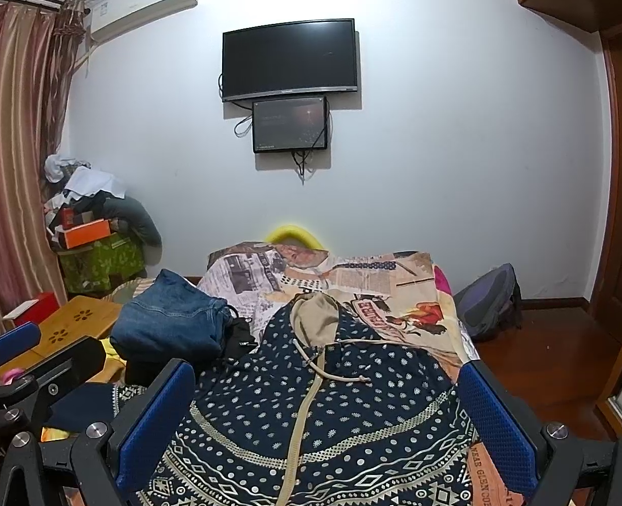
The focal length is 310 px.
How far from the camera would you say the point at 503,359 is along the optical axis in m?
1.268

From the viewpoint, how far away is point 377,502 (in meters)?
0.225

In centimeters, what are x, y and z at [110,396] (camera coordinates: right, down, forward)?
(-40.4, 27.6, 48.2)

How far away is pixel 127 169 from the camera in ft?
5.714

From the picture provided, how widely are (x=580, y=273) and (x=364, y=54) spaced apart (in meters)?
2.013

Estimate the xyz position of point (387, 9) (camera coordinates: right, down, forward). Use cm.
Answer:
(40.2, -136.8, 132.0)

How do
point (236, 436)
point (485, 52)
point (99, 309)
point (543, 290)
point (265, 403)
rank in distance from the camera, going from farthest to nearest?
point (543, 290) → point (485, 52) → point (99, 309) → point (265, 403) → point (236, 436)

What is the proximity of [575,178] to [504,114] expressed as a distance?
663 mm

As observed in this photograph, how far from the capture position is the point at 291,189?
66.65 inches

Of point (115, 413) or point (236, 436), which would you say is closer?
point (236, 436)

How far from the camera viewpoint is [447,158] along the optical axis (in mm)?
1541

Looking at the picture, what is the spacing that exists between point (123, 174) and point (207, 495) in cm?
202.4

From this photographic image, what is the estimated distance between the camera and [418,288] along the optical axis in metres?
0.892

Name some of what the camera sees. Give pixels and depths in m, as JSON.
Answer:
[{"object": "grey backpack", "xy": [490, 306], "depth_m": 1.413}, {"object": "floor", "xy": [547, 345], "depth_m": 1.316}]

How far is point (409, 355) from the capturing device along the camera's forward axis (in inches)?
18.66

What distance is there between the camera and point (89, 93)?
1614 millimetres

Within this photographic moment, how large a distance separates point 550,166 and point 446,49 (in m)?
0.926

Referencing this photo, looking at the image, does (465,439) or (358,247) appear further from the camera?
(358,247)
